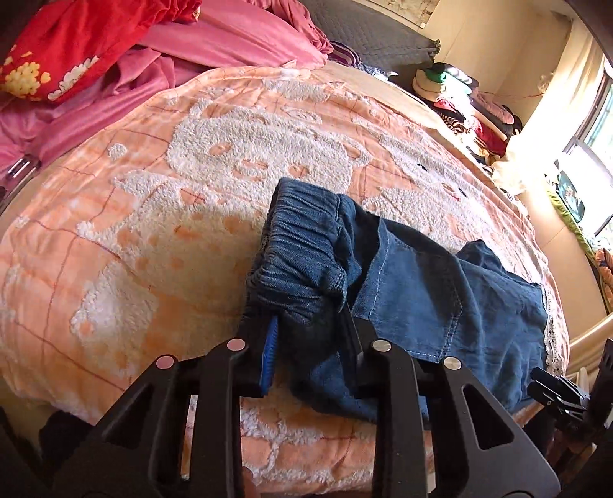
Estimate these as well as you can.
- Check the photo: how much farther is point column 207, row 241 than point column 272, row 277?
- 5.4 centimeters
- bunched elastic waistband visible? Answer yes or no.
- yes
